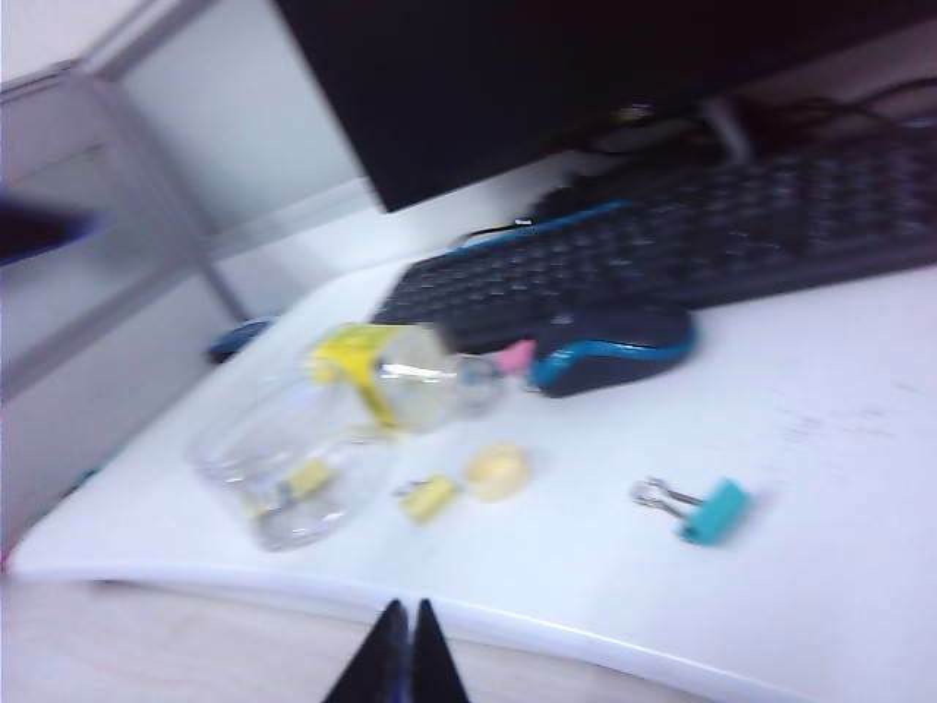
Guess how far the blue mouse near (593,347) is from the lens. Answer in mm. 353 millimeters
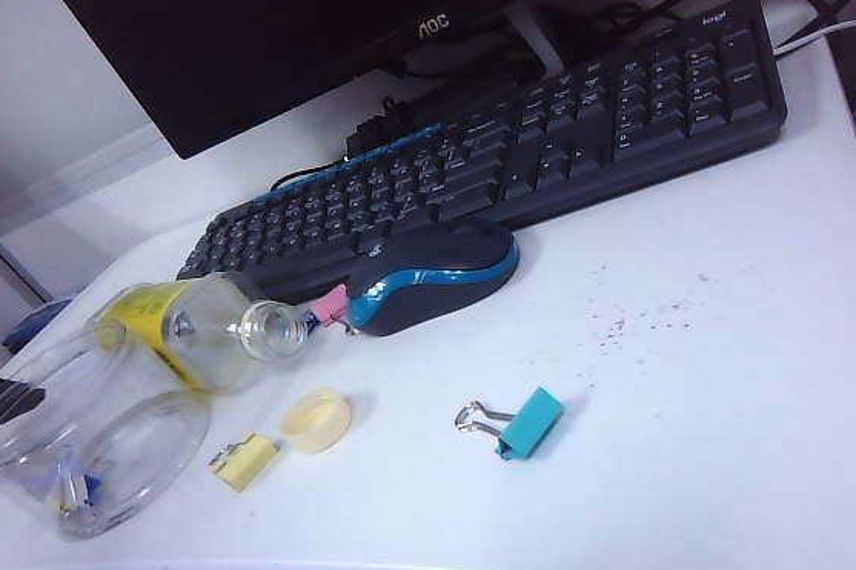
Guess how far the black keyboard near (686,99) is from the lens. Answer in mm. 360 millimeters
